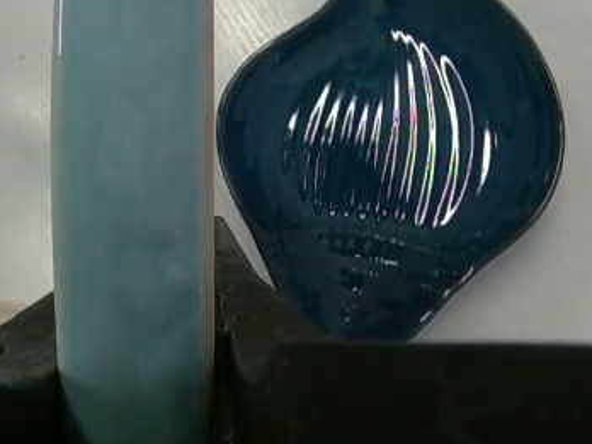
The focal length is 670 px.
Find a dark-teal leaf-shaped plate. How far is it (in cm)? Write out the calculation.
Position in the image: (390, 135)
Opposite edges: (278, 39), (500, 253)
Size in pixels = √((500 − 278)² + (253 − 39)²) = 308 px
Actual size ≈ 14.5 cm
Distance from the camera = focal length × actual size ÷ size in pixels = 670 × 14.5 ÷ 308 = 31.5 cm
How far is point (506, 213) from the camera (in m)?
0.299
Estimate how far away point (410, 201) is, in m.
0.312
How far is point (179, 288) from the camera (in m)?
0.070
